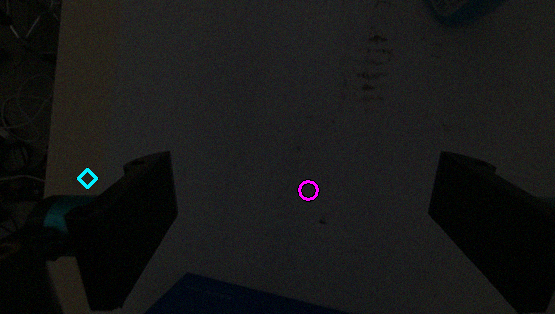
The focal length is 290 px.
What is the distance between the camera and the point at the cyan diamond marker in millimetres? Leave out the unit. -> 334
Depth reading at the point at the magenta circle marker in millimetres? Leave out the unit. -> 281
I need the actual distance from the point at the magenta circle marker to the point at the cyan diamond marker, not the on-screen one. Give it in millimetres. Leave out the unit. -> 262
